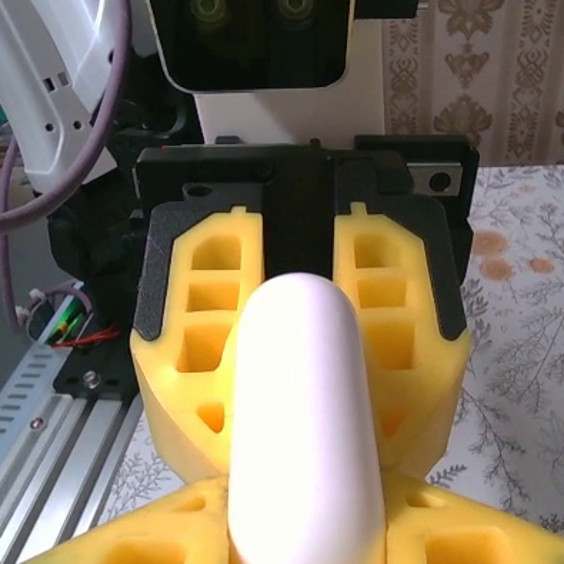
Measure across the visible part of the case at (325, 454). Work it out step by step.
True span: about 2.0 cm
Endpoints: (230, 454), (377, 454)
Span in pixels = 377 - 230 = 147 px
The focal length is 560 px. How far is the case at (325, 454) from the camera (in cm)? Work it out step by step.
Depth = focal length * true span / span in pixels = 560 * 2.0 / 147 = 7.6 cm
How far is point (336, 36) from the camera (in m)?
0.119
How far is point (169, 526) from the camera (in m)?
0.074
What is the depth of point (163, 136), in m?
0.254
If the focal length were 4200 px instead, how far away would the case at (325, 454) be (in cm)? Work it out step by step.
Depth = focal length * true span / span in pixels = 4200 * 2.0 / 147 = 57.1 cm
